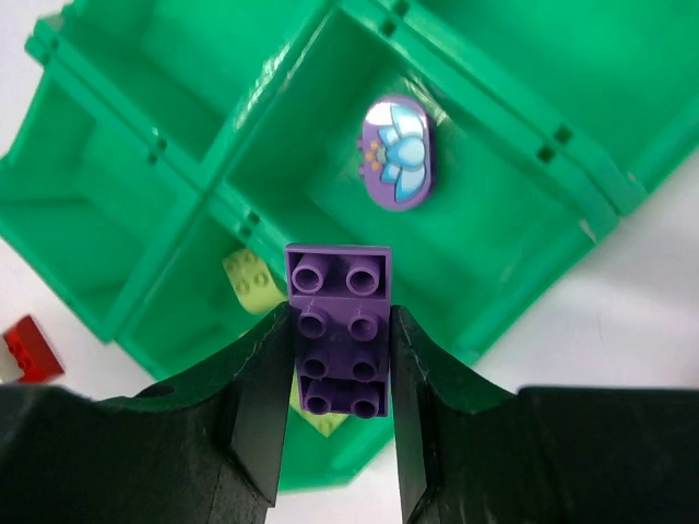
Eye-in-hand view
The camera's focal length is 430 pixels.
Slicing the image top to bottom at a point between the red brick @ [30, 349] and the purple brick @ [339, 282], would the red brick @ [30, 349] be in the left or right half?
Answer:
left
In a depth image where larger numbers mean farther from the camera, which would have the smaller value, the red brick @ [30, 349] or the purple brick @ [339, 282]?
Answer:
the purple brick
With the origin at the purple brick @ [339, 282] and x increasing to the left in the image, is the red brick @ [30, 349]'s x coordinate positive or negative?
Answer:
positive
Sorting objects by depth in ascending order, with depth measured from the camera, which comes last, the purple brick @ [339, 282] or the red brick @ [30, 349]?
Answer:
the red brick
